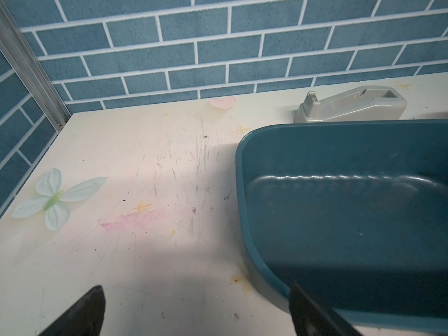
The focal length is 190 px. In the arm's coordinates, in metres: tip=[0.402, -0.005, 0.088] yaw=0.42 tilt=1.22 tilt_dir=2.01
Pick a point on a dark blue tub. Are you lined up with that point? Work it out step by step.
Dark blue tub: at (341, 177)
Spot straight below the gripper: (202, 320)
Offset right in the image ~ 0.174 m
Offset up in the image ~ 0.129 m
Image right, in the arm's axes = (cos(yaw), sin(yaw)) = (cos(0.42), sin(0.42)) = (0.913, 0.408)
Image up, in the arm's axes = (-sin(yaw), cos(yaw)) = (-0.408, 0.913)
Move = offset right * image right + offset up * image up = 0.174 * (0.913, 0.408) + 0.129 * (-0.408, 0.913) = (0.106, 0.189) m
New position = tip + move = (0.402, -0.005) + (0.106, 0.189) = (0.508, 0.184) m
Distance to move = sqrt(0.106**2 + 0.189**2) = 0.217 m
Lined up (within 0.02 m)? 0.217 >= 0.02, so no
